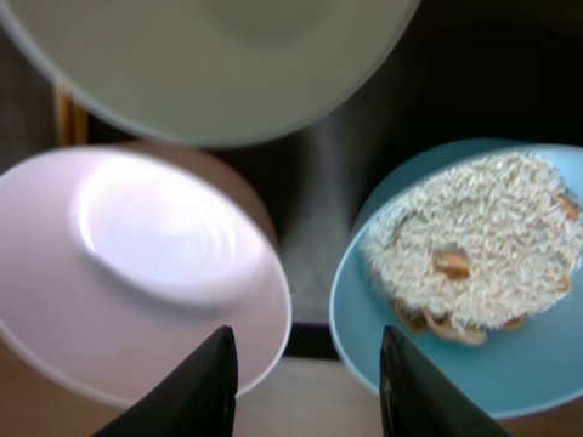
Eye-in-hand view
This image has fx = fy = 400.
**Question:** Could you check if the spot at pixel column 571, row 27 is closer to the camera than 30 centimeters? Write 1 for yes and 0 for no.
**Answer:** 1

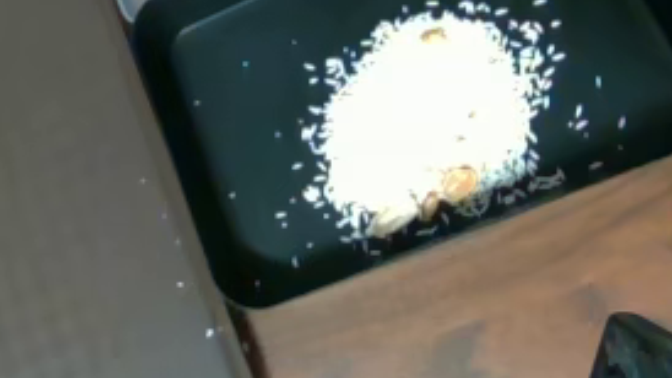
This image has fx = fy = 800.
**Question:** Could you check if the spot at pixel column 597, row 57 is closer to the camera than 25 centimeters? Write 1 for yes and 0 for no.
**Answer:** 0

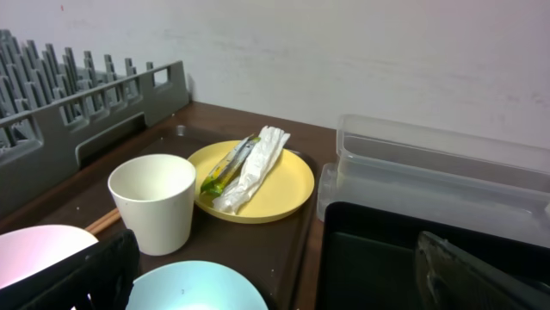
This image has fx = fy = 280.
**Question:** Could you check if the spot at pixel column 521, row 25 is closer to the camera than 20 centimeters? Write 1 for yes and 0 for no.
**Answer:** 0

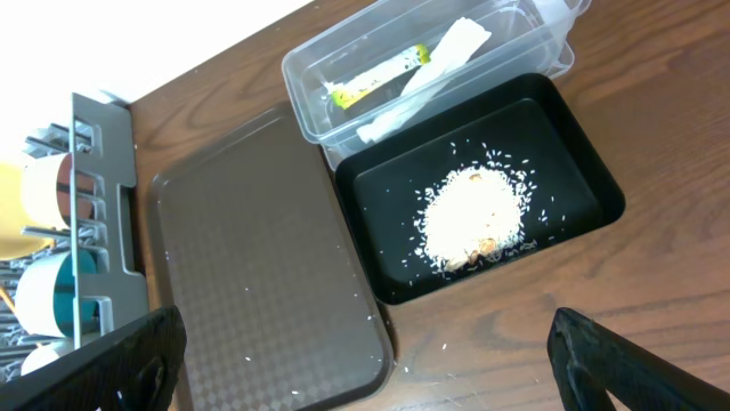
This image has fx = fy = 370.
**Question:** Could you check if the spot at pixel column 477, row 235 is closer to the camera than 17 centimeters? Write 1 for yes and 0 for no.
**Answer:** 0

